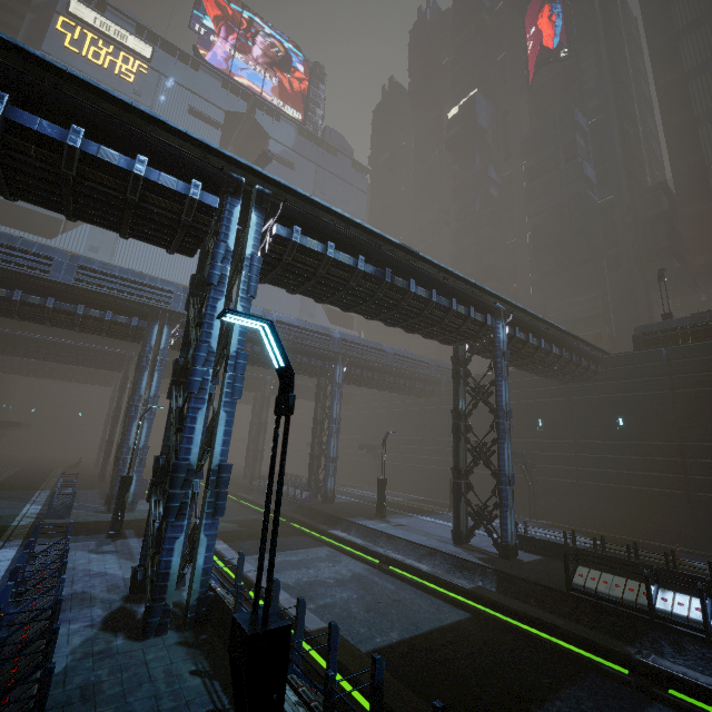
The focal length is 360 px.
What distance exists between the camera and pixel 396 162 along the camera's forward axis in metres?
79.4

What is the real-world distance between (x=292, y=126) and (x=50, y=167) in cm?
6622

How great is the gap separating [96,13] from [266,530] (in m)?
71.0

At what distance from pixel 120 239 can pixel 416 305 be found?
45.0 meters

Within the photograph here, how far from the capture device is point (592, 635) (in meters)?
10.0

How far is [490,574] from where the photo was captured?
14344 millimetres

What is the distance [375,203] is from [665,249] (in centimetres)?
5369

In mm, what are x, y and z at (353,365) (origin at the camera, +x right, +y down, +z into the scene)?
(-243, 828, 31156)

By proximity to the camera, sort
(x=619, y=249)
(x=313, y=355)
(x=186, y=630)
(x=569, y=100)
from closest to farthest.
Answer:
(x=186, y=630) < (x=313, y=355) < (x=619, y=249) < (x=569, y=100)

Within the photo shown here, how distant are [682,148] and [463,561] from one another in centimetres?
5145

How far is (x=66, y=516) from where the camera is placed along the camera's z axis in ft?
58.3

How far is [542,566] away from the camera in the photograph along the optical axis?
15008mm

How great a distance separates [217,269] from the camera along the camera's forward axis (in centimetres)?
991

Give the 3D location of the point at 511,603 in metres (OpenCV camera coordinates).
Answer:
(5.18, 8.26, 11.88)

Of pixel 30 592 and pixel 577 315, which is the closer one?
pixel 30 592

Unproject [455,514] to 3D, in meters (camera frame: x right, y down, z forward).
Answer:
(5.00, 7.97, 17.89)

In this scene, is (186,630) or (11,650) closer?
(11,650)

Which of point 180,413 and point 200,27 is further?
point 200,27

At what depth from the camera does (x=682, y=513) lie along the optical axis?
21.0 m

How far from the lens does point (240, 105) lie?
58031 millimetres

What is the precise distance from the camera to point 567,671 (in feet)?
31.2

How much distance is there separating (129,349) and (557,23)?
72931mm

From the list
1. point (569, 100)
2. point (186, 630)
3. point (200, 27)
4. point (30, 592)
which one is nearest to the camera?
point (186, 630)
